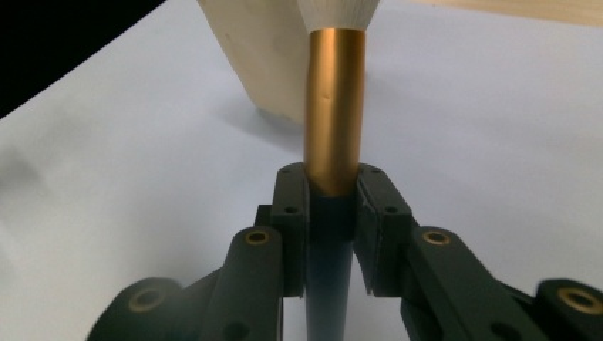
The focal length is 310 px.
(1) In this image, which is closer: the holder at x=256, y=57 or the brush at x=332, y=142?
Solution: That would be the brush.
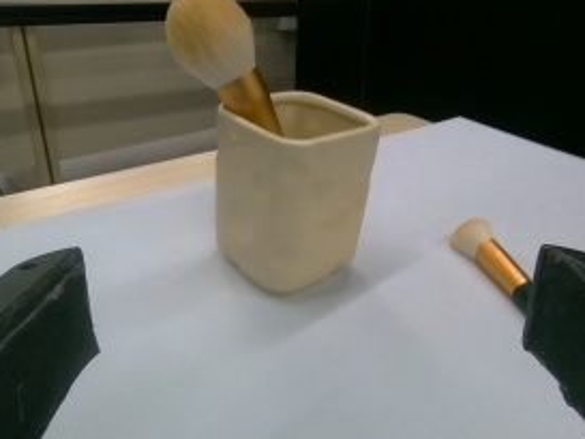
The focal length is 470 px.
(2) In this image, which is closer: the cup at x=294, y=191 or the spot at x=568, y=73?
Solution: That would be the cup at x=294, y=191.
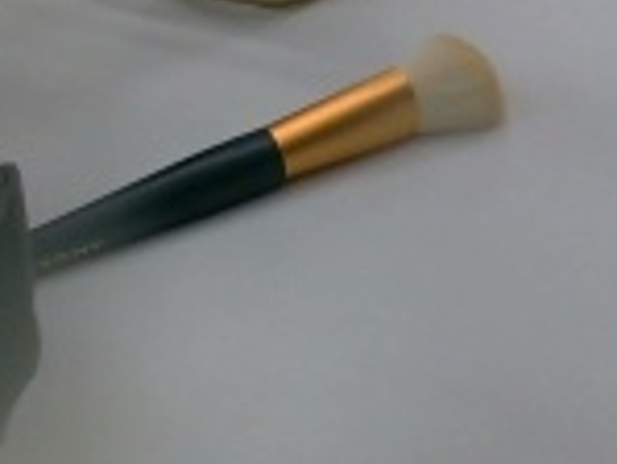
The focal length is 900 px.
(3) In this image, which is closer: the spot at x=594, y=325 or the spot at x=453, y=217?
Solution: That would be the spot at x=594, y=325.
